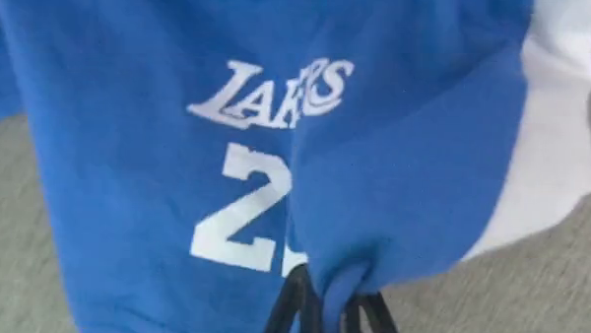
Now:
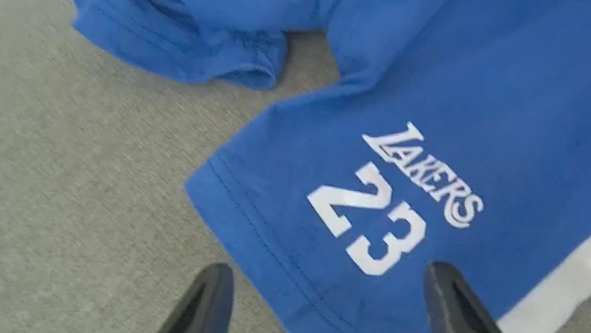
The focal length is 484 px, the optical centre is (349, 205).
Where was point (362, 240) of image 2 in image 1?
moved
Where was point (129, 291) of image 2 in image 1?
out of view
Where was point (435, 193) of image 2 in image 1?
moved
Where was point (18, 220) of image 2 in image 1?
out of view
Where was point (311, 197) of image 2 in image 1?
moved
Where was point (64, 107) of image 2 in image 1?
out of view
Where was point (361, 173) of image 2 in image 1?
moved
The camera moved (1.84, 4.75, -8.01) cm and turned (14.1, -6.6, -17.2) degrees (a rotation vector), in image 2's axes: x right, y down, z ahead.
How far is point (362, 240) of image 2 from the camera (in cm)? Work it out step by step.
Same point in image 1: it moved, so can't triangulate
Estimated depth ≈ 19.0 cm
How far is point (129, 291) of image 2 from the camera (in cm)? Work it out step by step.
Same point in image 1: out of view, so can't triangulate
Estimated depth ≈ 20.9 cm
